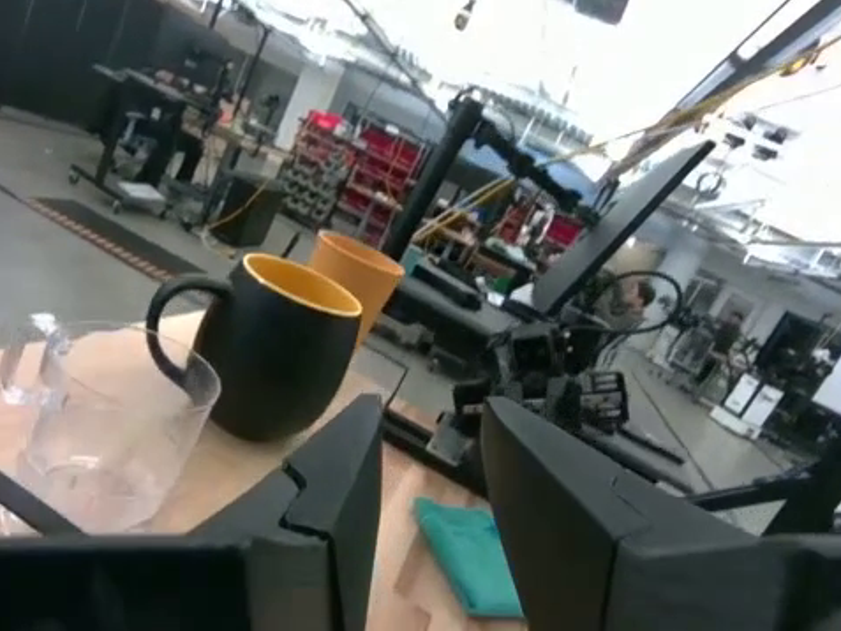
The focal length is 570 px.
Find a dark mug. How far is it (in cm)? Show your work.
Pixel: (275, 346)
Endpoints: (228, 275), (321, 413)
Size in the image = sqrt((321 - 228)^2 + (413 - 275)^2) = 166 px
True size ≈ 11.0 cm
Depth = focal length * true size / size in the image = 570 * 11.0 / 166 = 37.8 cm
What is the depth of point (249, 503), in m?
0.065
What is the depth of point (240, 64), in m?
4.531
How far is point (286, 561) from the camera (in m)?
0.043
